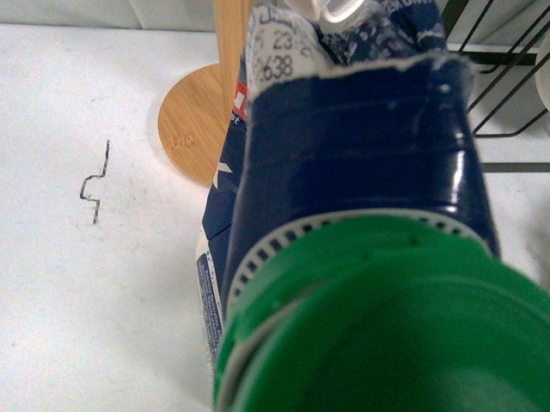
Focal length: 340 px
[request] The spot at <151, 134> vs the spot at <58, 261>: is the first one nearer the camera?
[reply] No
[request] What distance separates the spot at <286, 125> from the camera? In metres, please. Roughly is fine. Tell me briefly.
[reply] 0.06 meters, roughly.
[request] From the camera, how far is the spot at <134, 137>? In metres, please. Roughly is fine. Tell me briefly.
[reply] Close to 0.28 meters.
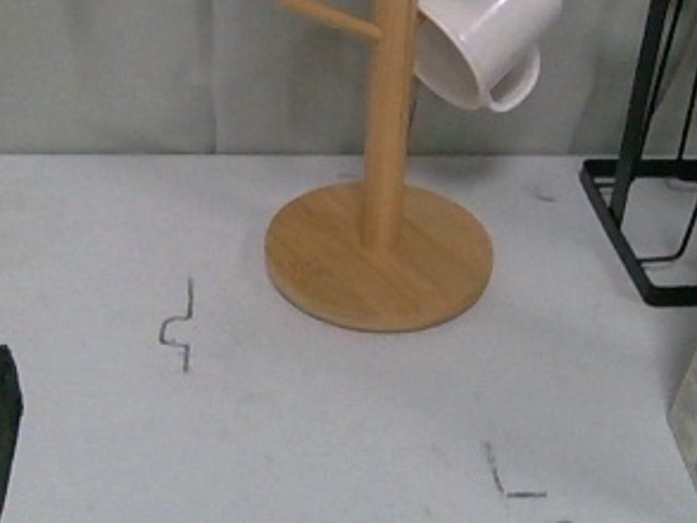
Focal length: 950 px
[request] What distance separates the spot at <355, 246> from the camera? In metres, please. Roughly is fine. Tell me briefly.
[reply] 0.53 meters, roughly.
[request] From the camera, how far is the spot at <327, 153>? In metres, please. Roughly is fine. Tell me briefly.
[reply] Close to 0.63 meters.
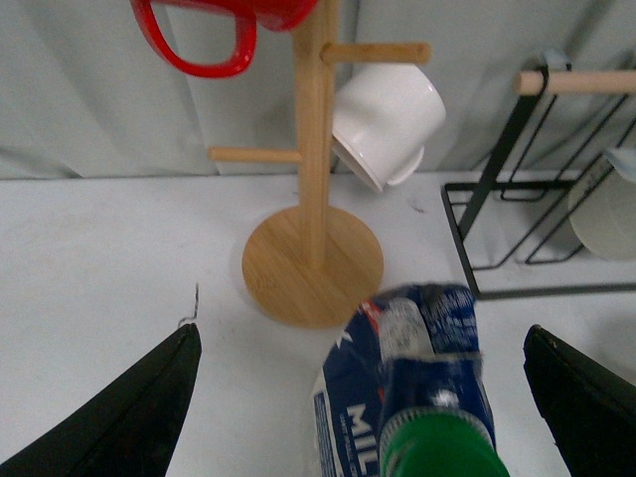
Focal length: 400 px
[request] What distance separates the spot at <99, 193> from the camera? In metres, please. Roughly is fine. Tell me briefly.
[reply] 0.41 meters, roughly.
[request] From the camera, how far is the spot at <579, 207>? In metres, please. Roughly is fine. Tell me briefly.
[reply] Close to 0.30 meters.
